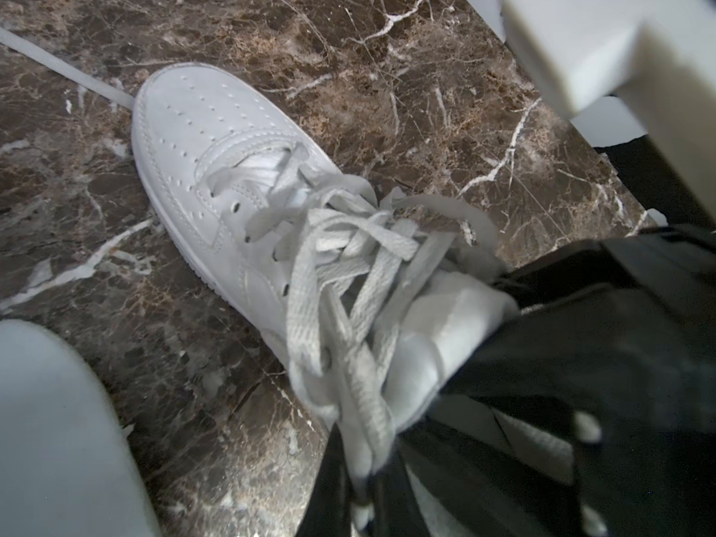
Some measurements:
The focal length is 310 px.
point column 52, row 277 observed depth:
151 millimetres
line length point column 330, row 247 to point column 506, row 239:
214 millimetres
point column 354, row 294 → point column 52, row 277 length:
161 millimetres
direct distance point column 9, row 58–point column 168, row 120:
105 millimetres
point column 328, row 267 compared to point column 506, row 239, nearer:
point column 328, row 267
point column 168, row 120 camera distance:
163 millimetres
more distant of point column 354, row 294 / point column 9, row 58:
point column 9, row 58
depth reading for point column 330, row 247:
98 millimetres
